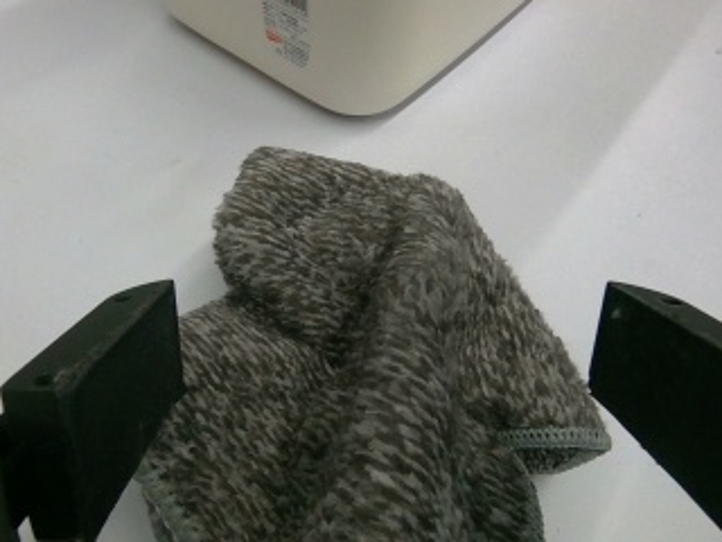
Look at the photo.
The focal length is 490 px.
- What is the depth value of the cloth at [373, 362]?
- 0.102 m.
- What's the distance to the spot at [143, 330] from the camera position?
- 0.079 m.
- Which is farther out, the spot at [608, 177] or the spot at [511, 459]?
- The spot at [608, 177].
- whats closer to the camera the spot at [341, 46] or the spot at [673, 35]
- The spot at [341, 46].
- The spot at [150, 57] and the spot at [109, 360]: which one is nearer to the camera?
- The spot at [109, 360].
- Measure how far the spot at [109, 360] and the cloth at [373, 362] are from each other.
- 0.052 m.
